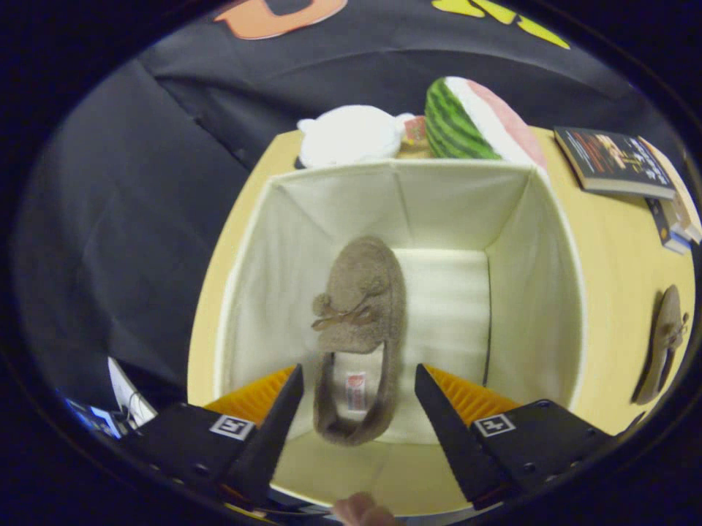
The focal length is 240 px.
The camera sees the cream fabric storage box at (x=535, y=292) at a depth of twelve centimetres.
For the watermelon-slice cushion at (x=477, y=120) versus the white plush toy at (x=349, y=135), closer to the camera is the watermelon-slice cushion.
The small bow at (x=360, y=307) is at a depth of eighteen centimetres.
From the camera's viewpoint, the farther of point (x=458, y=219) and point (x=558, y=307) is point (x=458, y=219).
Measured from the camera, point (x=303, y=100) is forty-seven centimetres away.
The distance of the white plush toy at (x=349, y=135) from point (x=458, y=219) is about nineteen centimetres.
